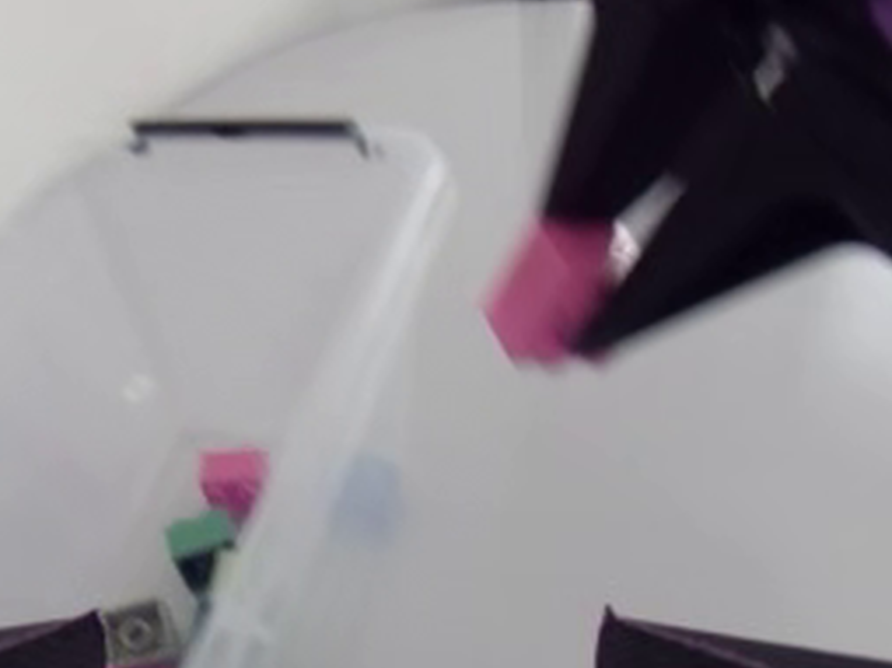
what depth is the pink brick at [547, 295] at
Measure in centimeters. 18.1 centimeters from the camera.
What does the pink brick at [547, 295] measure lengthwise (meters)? Roughly 0.037 meters.
